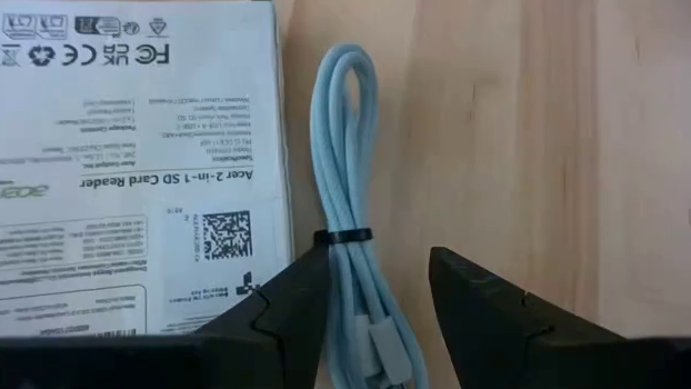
Operator: What's the z-distance of the white printed card-reader box located at (134, 162) from the camera? No need to be exact.
Robot: 101 millimetres
Operator: What's the z-distance of pixel (207, 312) from the camera? No need to be exact.
Robot: 96 millimetres
Operator: What's the z-distance of pixel (117, 203) from the camera? No need to be exact.
Robot: 98 millimetres
